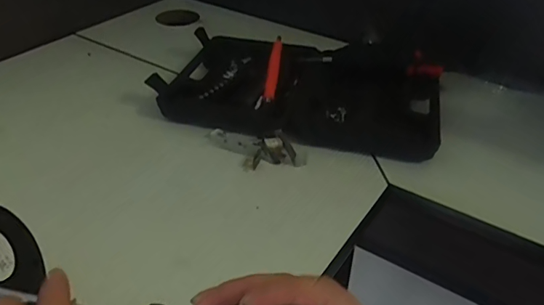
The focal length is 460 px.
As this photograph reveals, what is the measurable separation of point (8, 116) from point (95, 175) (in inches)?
7.54

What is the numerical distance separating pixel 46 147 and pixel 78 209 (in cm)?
12.8

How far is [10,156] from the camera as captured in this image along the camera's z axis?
529mm

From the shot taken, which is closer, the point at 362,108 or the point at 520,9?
the point at 520,9

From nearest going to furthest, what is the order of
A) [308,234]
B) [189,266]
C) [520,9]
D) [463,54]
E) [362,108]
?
1. [189,266]
2. [308,234]
3. [520,9]
4. [362,108]
5. [463,54]

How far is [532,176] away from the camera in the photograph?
540mm

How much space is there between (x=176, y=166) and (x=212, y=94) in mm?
125

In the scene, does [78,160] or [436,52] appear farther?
[436,52]

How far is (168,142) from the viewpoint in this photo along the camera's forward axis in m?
0.54

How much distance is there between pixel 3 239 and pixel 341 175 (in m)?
0.32

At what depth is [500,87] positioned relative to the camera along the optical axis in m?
0.64

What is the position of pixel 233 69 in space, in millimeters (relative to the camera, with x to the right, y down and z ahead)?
(-56, -121, 673)

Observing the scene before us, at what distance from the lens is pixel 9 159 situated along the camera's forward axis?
525mm

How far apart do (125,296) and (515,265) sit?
36.8 cm

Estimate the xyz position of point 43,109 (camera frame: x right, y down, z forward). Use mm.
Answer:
(-303, -57, 613)

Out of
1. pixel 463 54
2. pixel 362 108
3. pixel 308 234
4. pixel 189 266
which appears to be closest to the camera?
pixel 189 266

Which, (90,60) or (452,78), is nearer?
(452,78)

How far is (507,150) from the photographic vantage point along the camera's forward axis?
0.55 meters

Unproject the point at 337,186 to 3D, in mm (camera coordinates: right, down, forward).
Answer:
(69, 36, 492)

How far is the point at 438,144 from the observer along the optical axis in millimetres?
513

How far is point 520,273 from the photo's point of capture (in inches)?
18.18

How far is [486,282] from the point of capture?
20.02 inches

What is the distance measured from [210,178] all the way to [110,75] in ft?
0.95
